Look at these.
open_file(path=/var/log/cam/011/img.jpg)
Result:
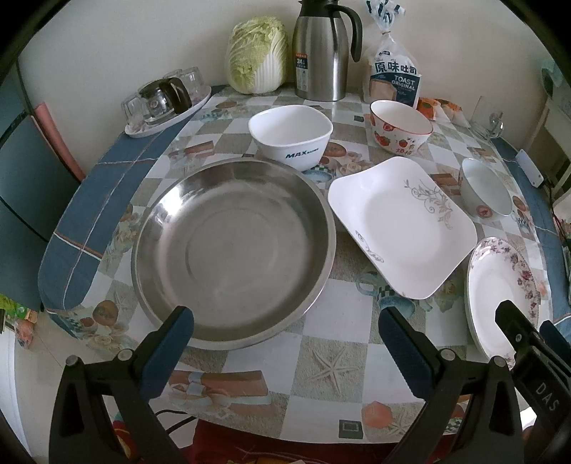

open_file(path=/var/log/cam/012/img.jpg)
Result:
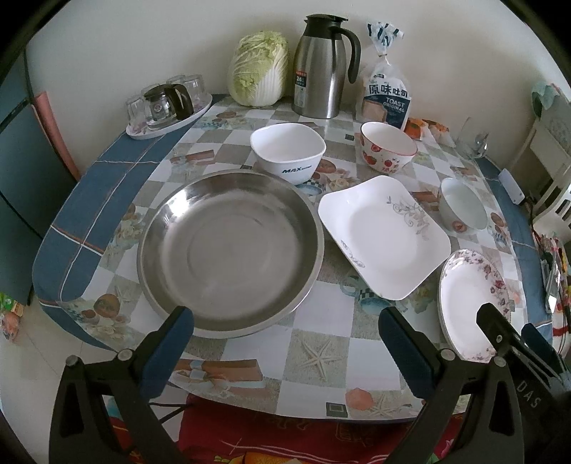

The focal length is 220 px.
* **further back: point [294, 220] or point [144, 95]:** point [144, 95]
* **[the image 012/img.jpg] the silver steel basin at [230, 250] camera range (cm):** 27.9
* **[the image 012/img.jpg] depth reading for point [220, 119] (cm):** 46.2
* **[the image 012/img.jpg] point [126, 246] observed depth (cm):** 27.7
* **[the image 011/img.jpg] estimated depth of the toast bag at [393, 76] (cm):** 32.3
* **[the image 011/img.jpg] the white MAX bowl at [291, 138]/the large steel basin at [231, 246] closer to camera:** large steel basin
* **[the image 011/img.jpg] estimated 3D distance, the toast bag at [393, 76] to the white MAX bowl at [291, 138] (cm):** 29.2
